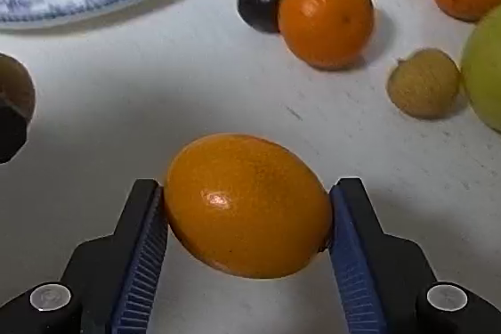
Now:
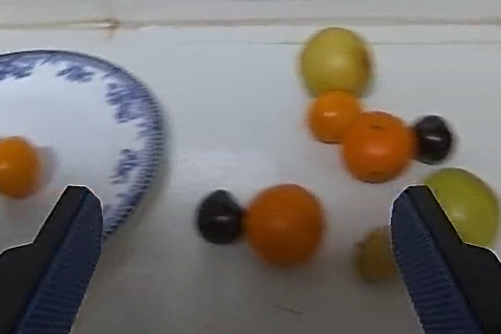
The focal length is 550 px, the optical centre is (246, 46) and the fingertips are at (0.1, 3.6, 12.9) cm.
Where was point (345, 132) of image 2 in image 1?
out of view
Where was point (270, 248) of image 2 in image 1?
[296, 35]
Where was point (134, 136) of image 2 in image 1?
out of view
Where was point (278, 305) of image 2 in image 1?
[285, 104]
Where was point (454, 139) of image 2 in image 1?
out of view
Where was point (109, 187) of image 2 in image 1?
out of view
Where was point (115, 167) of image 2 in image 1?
out of view
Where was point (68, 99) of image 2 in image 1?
out of view
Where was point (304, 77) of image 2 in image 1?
out of view
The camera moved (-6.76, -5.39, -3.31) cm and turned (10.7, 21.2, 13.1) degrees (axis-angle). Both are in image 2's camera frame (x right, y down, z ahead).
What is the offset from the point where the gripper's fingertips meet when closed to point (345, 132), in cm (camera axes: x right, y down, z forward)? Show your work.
Match in image 1: out of view, so can't triangulate
Depth by eye ≈ 30.1 cm
Right of the camera = (x - centre x) * depth / focal length = (345 - 246) * 30.1 / 550 = 5.4 cm
Down from the camera = (y - centre y) * depth / focal length = (132 - 46) * 30.1 / 550 = 4.7 cm
From the fingertips = (right, down, depth) - fingertips = (5.4, 4.7, 30.1) - (0.1, 3.6, 12.9) = (5.3, 1.1, 17.2) cm
Between the fingers? no
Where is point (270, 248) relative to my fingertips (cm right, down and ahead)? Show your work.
Match in image 1: (296, 35)
Lens distortion: small
Without the rotation = (296, 35) rotated by (-10.7, -21.2, -13.1) degrees = (97, 153)
Shift in x = 97 - 270 = -173 px
Pixels from centre = 97 - 246 = -149 px
Depth = (focal length * move right - pixels from centre * move ahead) / shift = (550 * (-6.76) - (-149) * (-3.31)) / (-173) = (-3718 - 493.19) / (-173) = -4211.19 / (-173) = 24.3 cm
Right of the camera ≈ 1.1 cm
Down from the camera ≈ 9.4 cm
From the fingertips = (right, down, depth) - fingertips = (1.1, 9.4, 24.3) - (0.1, 3.6, 12.9) = (1.0, 5.8, 11.4) cm
Between the fingers? no
